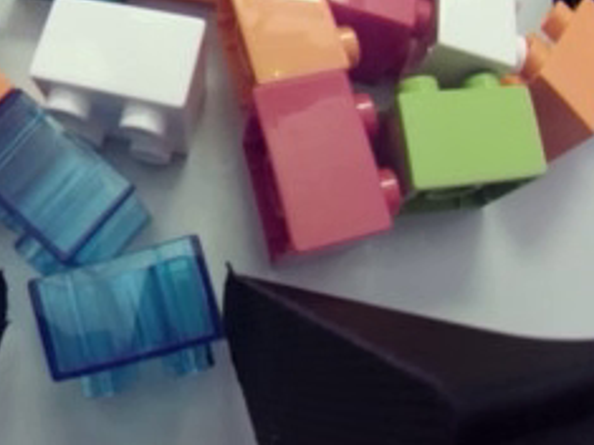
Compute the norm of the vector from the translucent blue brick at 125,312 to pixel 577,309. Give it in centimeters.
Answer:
11.6 centimeters.
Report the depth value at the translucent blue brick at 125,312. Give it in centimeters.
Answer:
10.1 centimeters.
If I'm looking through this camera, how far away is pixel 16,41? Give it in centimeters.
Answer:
13.1 centimeters.
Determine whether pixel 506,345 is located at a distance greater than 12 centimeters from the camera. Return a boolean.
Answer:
False
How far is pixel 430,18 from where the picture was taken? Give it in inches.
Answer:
4.7 inches.
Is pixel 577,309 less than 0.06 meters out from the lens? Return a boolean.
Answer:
False
